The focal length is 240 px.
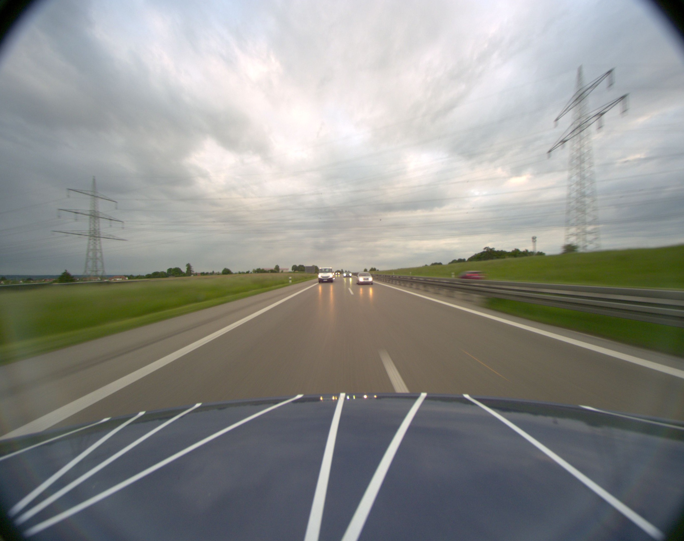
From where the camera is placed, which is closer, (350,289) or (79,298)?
(79,298)

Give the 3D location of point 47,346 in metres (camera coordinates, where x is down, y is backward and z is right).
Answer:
(1.77, -5.83, -7.19)

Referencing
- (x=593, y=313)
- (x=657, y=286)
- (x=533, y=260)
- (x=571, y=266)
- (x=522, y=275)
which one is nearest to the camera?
(x=593, y=313)

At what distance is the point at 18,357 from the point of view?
5.02 metres

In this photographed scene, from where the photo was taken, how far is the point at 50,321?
7192mm

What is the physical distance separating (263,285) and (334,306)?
17025 mm

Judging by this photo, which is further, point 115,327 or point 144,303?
point 144,303

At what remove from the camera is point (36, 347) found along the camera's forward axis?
18.7 ft

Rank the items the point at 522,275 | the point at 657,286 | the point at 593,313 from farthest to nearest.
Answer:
the point at 522,275
the point at 657,286
the point at 593,313

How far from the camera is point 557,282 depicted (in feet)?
78.0

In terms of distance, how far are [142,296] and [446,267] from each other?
65.7m

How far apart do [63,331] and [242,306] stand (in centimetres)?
586

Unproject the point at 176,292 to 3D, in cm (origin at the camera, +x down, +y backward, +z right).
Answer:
(118, -1440, -1002)

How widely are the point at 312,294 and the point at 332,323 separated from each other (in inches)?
387

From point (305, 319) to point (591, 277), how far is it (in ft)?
101

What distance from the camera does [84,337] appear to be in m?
6.45

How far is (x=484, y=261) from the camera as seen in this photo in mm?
54181

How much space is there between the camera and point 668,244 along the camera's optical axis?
24980 millimetres

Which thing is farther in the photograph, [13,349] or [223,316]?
[223,316]

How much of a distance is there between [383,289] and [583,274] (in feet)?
75.1

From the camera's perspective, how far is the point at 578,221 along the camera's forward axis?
173ft

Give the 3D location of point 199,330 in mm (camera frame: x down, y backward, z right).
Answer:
(1727, -7303, -4386)

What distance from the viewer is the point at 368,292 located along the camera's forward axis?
1765 centimetres
